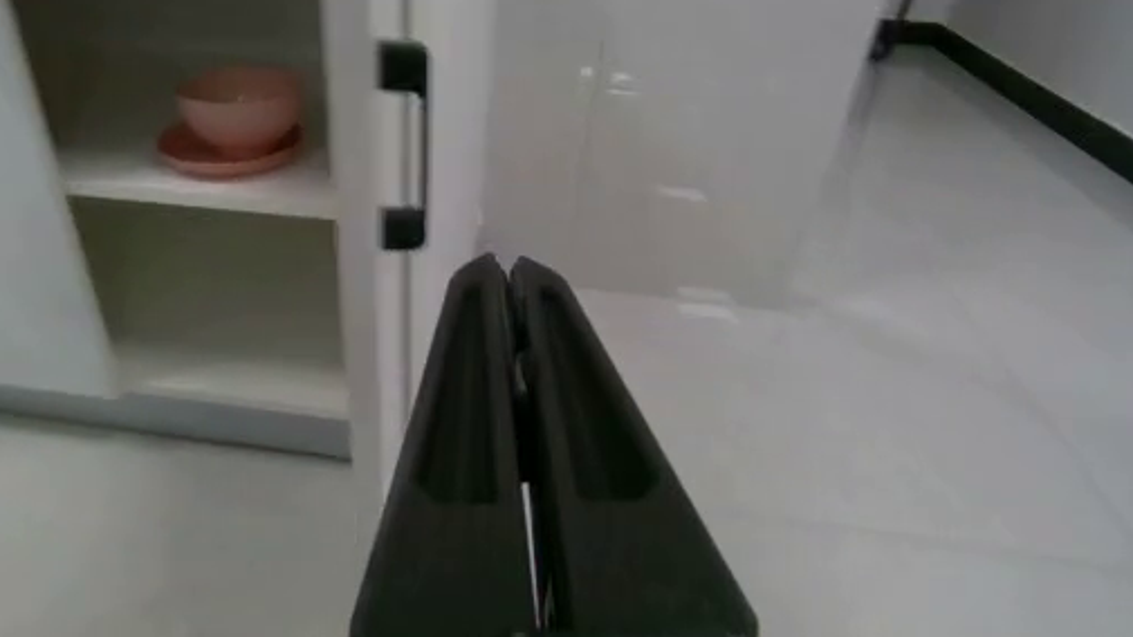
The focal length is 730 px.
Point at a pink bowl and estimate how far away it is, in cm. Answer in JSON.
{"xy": [241, 106], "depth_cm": 78.1}
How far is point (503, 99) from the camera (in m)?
1.261
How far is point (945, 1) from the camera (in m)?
2.764
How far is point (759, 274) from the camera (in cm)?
139.5
